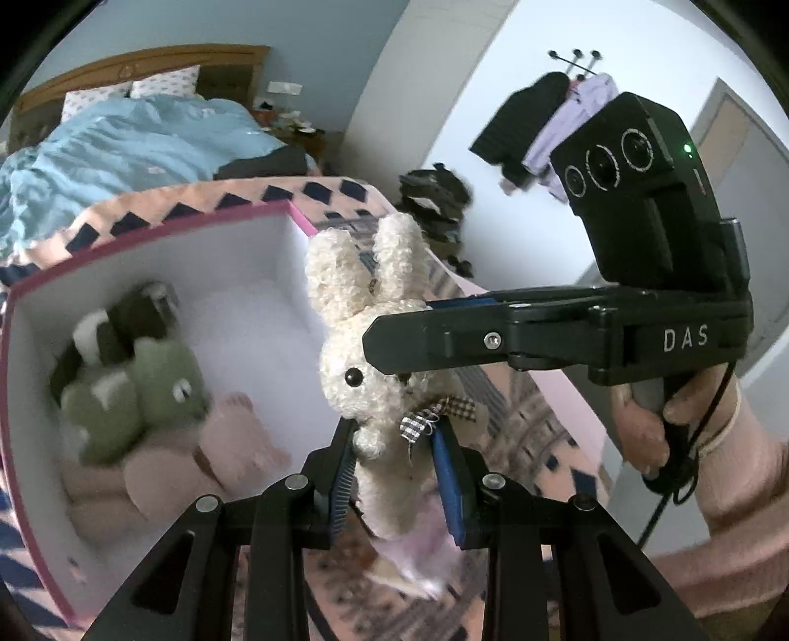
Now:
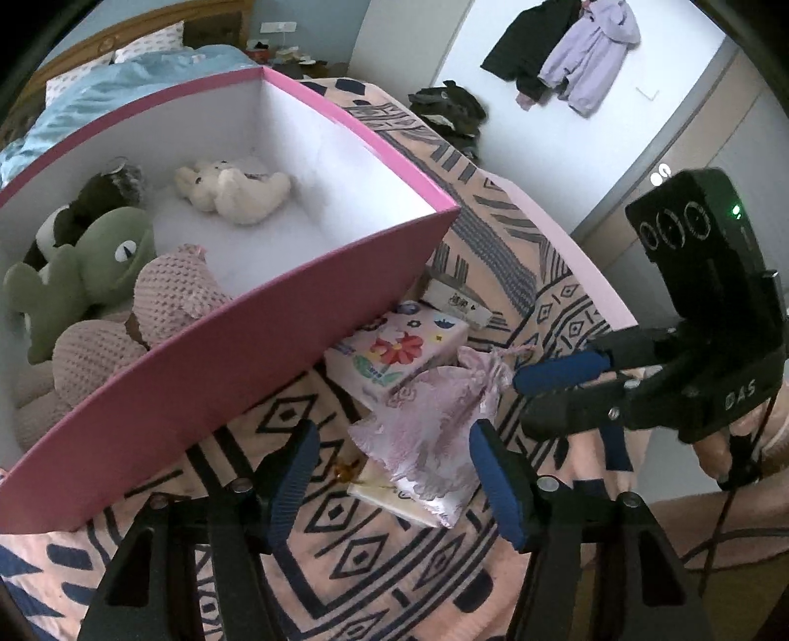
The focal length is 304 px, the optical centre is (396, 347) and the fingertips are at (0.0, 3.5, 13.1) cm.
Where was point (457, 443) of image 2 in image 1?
[444, 546]
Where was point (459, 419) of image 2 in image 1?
[443, 532]
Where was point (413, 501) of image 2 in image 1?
[412, 583]
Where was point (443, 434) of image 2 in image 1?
[433, 541]
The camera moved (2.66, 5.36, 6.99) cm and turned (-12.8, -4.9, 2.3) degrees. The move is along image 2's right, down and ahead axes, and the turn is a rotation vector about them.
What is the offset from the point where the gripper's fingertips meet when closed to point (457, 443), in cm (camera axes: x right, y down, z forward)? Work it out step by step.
In image 1: (444, 546)
Lens distortion: too large to triangulate
Depth by eye ≈ 14.3 cm
Right of the camera ≈ 3.0 cm
Down from the camera ≈ 4.7 cm
Offset = (right, down, depth) - fingertips = (3.0, 4.7, 14.3) - (0.0, 3.5, 13.1) = (3.0, 1.2, 1.2) cm
Would closing now pinch that exact spot? maybe
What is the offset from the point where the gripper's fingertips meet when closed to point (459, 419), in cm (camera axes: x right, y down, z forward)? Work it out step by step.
In image 1: (443, 532)
Lens distortion: too large to triangulate
Depth by eye ≈ 14.6 cm
Right of the camera ≈ 3.2 cm
Down from the camera ≈ 3.6 cm
Offset = (right, down, depth) - fingertips = (3.2, 3.6, 14.6) - (0.0, 3.5, 13.1) = (3.2, 0.1, 1.5) cm
Would closing now pinch that exact spot? maybe
